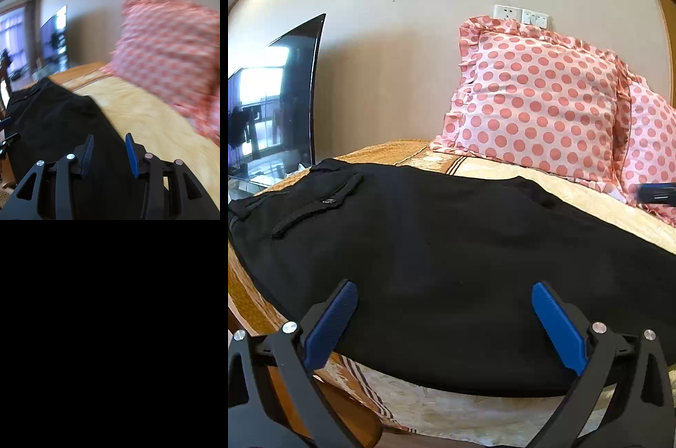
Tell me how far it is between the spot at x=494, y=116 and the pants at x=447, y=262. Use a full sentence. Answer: From the spot at x=494, y=116 to the pants at x=447, y=262 it is 43.4cm.
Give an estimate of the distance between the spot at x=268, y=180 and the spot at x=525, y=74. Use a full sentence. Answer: Going straight from the spot at x=268, y=180 to the spot at x=525, y=74 covers 111.7cm.
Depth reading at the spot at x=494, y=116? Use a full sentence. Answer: By my estimate, the spot at x=494, y=116 is 45.2cm from the camera.
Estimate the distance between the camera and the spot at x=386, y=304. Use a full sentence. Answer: Measured from the camera, the spot at x=386, y=304 is 10.5cm away.
